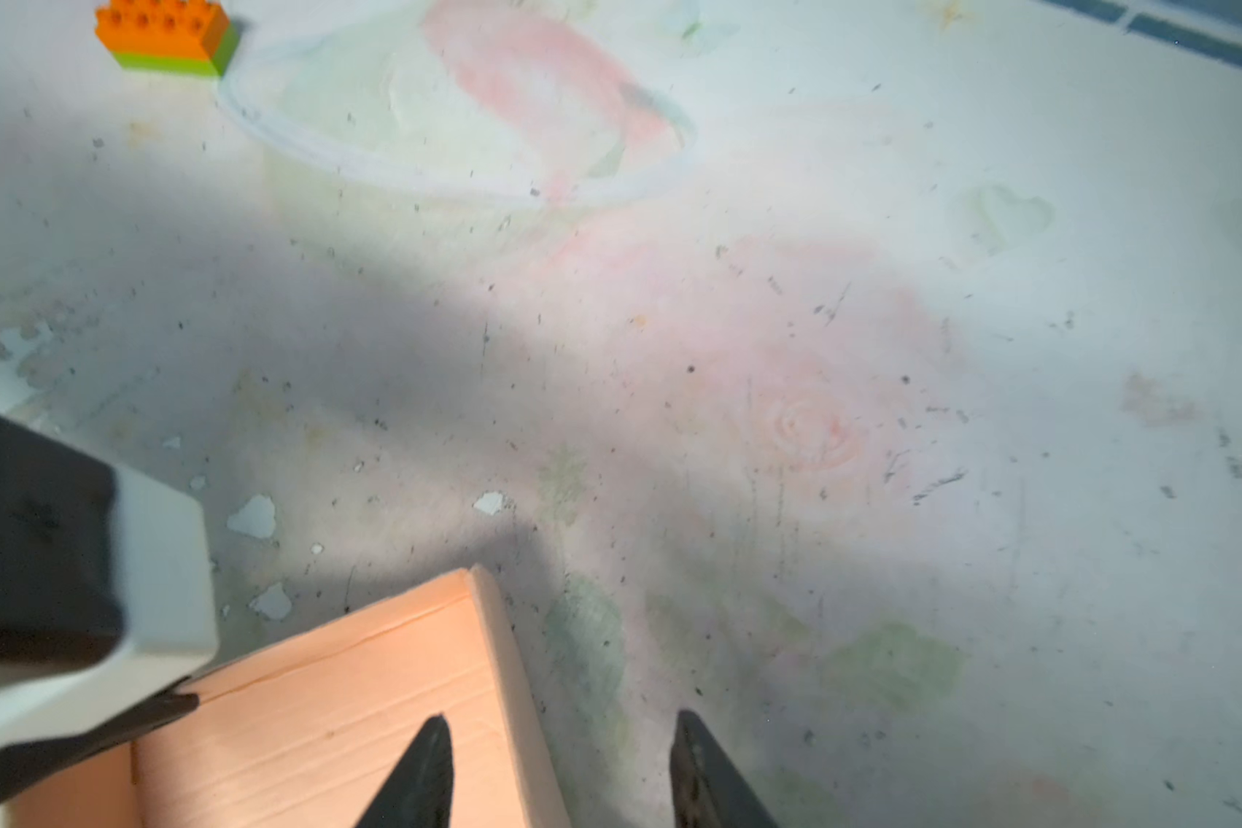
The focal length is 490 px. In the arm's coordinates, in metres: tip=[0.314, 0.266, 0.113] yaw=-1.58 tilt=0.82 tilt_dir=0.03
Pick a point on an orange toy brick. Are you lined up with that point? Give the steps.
Orange toy brick: at (160, 34)
Spot straight below the gripper: (561, 697)
Gap right in the picture ≈ -0.218 m
Gap up in the picture ≈ 0.317 m
Picture right, in the arm's axes = (cos(yaw), sin(yaw)) = (cos(-1.58), sin(-1.58)) = (-0.009, -1.000)
Picture up, in the arm's axes = (-sin(yaw), cos(yaw)) = (1.000, -0.009)
Move = gap right × picture right + gap up × picture up = -0.218 × (-0.009, -1.000) + 0.317 × (1.000, -0.009) = (0.319, 0.215) m
New position = tip + move = (0.314, 0.266) + (0.319, 0.215) = (0.633, 0.481) m
Length of the move = √(0.319² + 0.215²) = 0.385 m
Lined up (within 0.02 m)? 0.385 ≥ 0.02, so no
